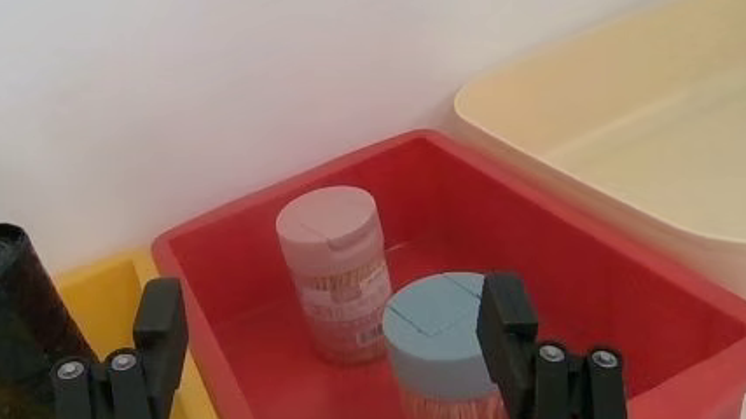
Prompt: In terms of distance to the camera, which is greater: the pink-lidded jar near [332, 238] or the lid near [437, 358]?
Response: the pink-lidded jar

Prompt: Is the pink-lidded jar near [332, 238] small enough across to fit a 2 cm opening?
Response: no

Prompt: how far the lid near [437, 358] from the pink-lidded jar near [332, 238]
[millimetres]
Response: about 101 mm

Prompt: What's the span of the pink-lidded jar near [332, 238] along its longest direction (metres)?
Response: about 0.094 m

